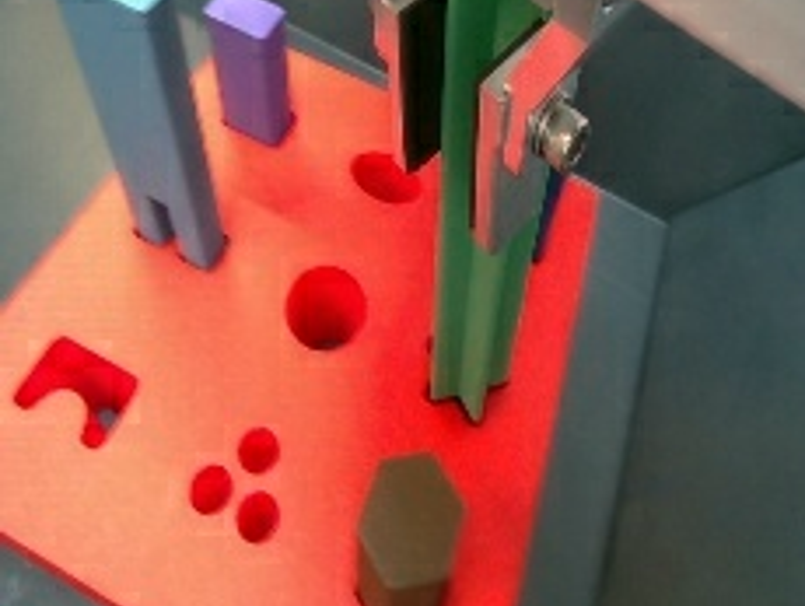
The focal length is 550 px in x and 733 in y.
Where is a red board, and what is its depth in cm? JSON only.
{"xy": [236, 551], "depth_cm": 19.9}
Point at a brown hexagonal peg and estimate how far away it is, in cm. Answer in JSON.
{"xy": [407, 527], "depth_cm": 16.0}
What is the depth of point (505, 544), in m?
0.214
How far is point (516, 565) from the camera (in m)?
0.210
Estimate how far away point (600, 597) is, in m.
0.257
